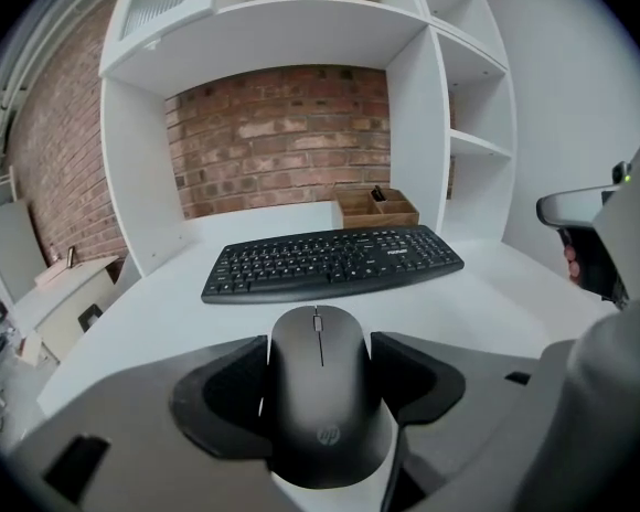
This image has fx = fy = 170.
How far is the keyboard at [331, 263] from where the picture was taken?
approximately 10.3in
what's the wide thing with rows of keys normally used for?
typing on a computer
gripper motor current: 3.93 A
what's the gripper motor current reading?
3.93 A
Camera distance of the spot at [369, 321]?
approximately 7.6in
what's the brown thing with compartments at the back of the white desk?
a desk organizer
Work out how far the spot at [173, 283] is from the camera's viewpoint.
approximately 11.0in
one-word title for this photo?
Workspace
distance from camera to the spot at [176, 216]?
approximately 16.7in
